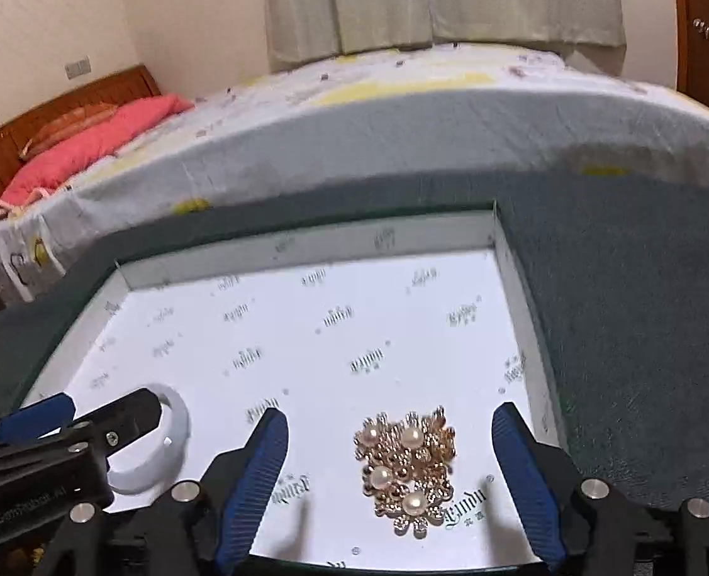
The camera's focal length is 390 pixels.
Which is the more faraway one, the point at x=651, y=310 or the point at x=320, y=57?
the point at x=320, y=57
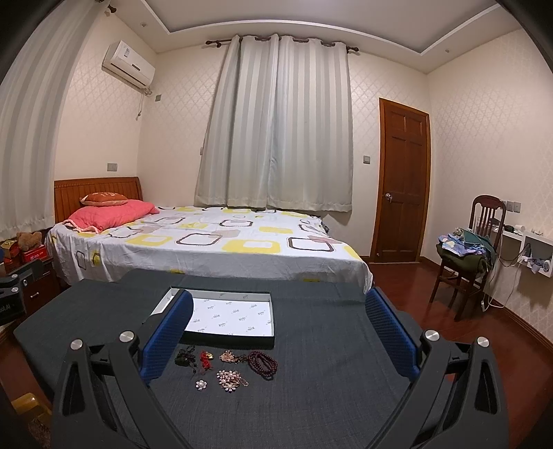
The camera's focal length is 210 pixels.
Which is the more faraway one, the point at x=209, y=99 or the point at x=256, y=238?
the point at x=209, y=99
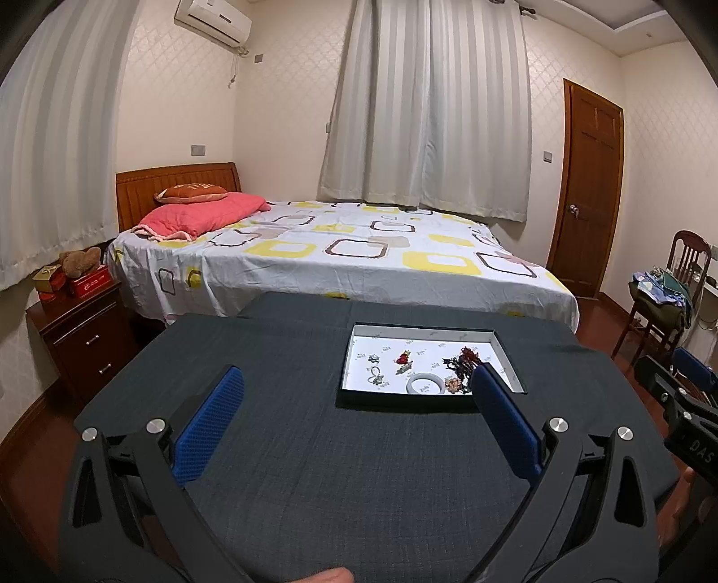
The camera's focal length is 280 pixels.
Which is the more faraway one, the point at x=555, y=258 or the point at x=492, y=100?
the point at x=555, y=258
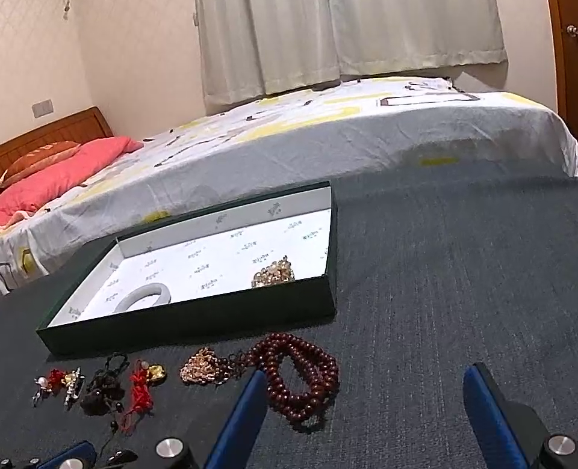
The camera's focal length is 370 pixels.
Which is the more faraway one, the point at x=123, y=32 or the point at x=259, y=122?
the point at x=123, y=32
